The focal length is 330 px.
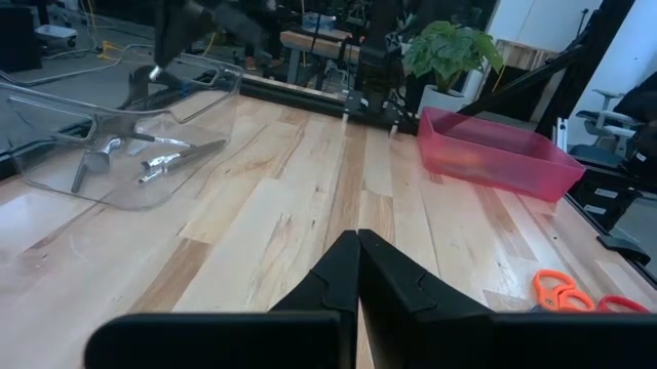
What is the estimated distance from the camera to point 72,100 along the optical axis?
29.4cm

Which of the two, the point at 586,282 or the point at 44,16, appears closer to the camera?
the point at 586,282

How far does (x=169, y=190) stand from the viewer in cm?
38.2

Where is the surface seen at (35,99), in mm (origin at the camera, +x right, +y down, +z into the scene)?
(-263, -79, 293)

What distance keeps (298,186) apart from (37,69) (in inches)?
162.41

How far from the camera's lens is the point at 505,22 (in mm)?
3858

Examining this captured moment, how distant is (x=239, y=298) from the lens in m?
0.28

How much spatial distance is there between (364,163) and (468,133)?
291 mm

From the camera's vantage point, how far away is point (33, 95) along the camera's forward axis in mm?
292

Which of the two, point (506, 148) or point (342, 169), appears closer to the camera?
point (342, 169)

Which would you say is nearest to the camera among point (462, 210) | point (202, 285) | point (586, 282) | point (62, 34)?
point (202, 285)

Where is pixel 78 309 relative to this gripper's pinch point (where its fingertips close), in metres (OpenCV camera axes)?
(-0.195, 0.070, 0.132)

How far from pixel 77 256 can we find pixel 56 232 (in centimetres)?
4.2

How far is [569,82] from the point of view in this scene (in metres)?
0.66

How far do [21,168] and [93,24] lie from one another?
521.3 centimetres

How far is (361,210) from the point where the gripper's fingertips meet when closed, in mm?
332

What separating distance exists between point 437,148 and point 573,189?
0.43 metres

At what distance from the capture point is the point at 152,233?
32.2cm

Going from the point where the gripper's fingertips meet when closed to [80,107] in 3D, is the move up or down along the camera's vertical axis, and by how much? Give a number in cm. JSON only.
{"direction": "up", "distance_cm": 9.1}

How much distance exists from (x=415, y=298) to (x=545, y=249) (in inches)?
18.57

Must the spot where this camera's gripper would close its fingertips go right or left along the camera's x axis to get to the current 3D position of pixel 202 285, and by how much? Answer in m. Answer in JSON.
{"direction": "left", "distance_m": 0.119}

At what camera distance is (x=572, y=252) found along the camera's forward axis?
1.480 ft

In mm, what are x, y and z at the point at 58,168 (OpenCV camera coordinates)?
(-286, -20, 345)

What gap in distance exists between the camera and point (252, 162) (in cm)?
49.6

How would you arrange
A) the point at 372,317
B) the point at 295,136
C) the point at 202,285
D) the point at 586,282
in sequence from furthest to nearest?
the point at 295,136, the point at 586,282, the point at 202,285, the point at 372,317

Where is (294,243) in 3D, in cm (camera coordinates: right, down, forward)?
(-3.9, 5.9, 35.3)

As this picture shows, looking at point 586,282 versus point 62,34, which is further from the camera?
point 62,34
